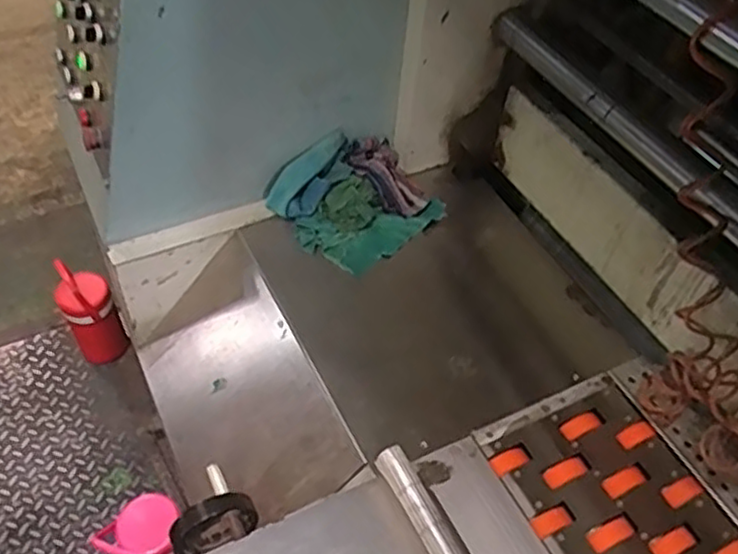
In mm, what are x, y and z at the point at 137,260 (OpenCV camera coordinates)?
(-406, -29, 1228)

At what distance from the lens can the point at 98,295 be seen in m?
1.639

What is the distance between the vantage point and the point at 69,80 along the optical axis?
1.186 metres

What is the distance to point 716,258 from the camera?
988 mm

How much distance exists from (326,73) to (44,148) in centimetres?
185.6

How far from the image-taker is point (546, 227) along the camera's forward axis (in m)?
1.359

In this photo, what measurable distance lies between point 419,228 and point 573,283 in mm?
290

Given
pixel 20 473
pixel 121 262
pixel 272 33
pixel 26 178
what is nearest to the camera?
pixel 272 33

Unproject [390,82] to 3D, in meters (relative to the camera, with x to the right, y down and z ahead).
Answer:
(0.039, -0.351, 1.263)

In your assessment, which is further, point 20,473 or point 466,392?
point 20,473

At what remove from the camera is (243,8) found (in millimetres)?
1026

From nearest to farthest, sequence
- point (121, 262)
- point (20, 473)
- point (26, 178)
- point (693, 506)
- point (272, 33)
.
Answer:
point (693, 506) → point (272, 33) → point (121, 262) → point (20, 473) → point (26, 178)

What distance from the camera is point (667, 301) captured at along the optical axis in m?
1.085

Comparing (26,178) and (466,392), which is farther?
(26,178)

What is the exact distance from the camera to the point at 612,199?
1.138 meters

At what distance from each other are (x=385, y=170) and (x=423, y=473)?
23.35 inches

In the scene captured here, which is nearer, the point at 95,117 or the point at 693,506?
the point at 693,506

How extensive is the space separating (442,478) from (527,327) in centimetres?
31.4

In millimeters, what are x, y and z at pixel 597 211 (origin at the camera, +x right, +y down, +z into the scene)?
(383, -110, 1175)

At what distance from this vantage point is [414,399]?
1038mm

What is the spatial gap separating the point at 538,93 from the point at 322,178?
415 mm

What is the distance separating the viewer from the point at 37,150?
8.595 ft

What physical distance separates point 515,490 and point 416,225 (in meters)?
0.516
